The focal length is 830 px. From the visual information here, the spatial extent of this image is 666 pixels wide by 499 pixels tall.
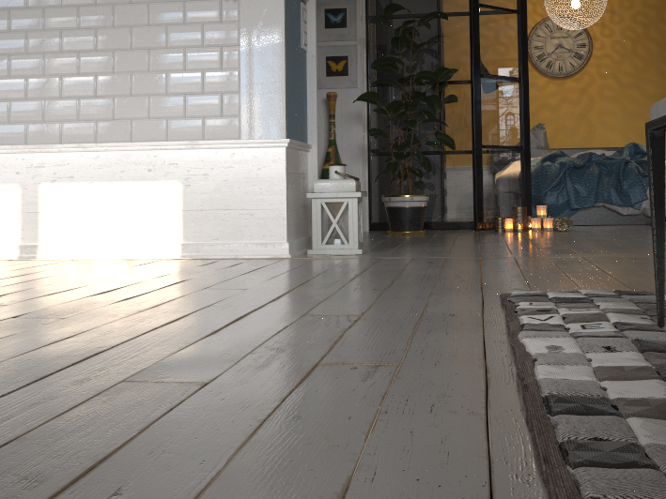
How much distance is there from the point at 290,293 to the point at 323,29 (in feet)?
14.5

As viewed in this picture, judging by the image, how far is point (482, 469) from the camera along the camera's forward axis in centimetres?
99

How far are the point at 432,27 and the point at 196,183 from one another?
3.26 meters

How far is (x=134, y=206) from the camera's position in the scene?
432 cm

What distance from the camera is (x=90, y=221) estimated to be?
437 centimetres

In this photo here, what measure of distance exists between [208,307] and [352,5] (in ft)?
15.7

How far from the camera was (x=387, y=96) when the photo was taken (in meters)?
6.82

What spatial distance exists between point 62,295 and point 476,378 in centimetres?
176

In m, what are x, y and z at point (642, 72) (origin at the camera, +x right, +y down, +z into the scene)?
(3.45, -1.96, 8.96)

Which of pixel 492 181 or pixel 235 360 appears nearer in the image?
pixel 235 360

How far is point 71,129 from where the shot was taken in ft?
14.2

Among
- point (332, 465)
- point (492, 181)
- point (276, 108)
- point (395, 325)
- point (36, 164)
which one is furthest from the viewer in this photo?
point (492, 181)

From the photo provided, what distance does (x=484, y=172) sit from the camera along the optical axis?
6.36 metres

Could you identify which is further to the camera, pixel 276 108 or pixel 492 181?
pixel 492 181

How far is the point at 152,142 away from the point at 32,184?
69 cm

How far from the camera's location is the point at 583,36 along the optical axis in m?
8.99

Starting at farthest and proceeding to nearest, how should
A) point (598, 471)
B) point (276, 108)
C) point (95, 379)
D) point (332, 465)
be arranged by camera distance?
point (276, 108) → point (95, 379) → point (332, 465) → point (598, 471)

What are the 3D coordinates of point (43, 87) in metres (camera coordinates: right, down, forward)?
(-1.50, -0.84, 4.33)

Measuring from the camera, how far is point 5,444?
1153 mm

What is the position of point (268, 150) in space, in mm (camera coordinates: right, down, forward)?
(-327, -499, 4177)

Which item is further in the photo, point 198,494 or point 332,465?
point 332,465

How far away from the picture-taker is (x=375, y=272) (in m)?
3.38

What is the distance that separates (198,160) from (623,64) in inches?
251
